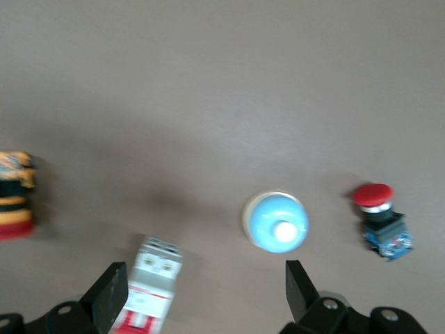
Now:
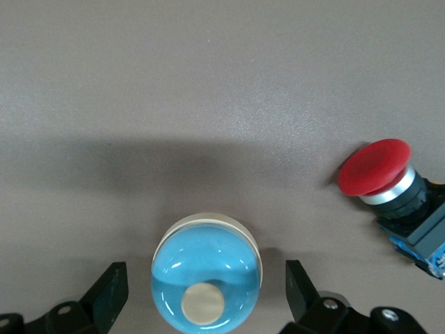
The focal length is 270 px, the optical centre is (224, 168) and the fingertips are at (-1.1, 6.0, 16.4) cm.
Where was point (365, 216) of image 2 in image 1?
[357, 218]
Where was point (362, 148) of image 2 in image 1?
[369, 184]
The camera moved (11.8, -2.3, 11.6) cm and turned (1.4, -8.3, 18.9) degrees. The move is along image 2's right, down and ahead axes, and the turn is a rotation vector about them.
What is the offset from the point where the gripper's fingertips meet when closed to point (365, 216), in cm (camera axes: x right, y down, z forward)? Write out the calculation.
Same point in image 1: (357, 218)
Lens distortion: small
With the camera's turn undone = (357, 218) rotated by (-1.4, 8.3, -18.9) degrees = (421, 173)
Disparity in x = 421 - 365 = 56 px
Pixels from centre = 421 - 224 = 197 px
Depth = (focal length · move right - pixels from centre · move ahead) / disparity = (270 · 11.8 - 197 · 11.6) / 56 = (3186 - 2285.2) / 56 = 900.8 / 56 = 16.1 cm
Right of the camera = (x - centre x) · depth / focal length = (365 - 224) · 16.1 / 270 = 8.4 cm
Down from the camera = (y - centre y) · depth / focal length = (216 - 168) · 16.1 / 270 = 2.9 cm
From the fingertips = (right, down, depth) - fingertips = (8.4, 2.9, 16.1) - (-1.1, 6.0, 16.4) = (9.5, -3.1, -0.3) cm
Is that point where the fingertips would close? no
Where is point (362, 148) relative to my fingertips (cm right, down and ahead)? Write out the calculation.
Same point in image 1: (369, 184)
Lens distortion: small
With the camera's turn undone = (369, 184) rotated by (-1.4, 8.3, -18.9) degrees = (421, 133)
Disparity in x = 421 - 362 = 59 px
Pixels from centre = 421 - 224 = 197 px
Depth = (focal length · move right - pixels from centre · move ahead) / disparity = (270 · 11.8 - 197 · 11.6) / 59 = (3186 - 2285.2) / 59 = 900.8 / 59 = 15.3 cm
Right of the camera = (x - centre x) · depth / focal length = (362 - 224) · 15.3 / 270 = 7.8 cm
Down from the camera = (y - centre y) · depth / focal length = (148 - 168) · 15.3 / 270 = -1.1 cm
From the fingertips = (right, down, depth) - fingertips = (7.8, -1.1, 15.3) - (-1.1, 6.0, 16.4) = (8.9, -7.1, -1.1) cm
Is that point where the fingertips would close? no
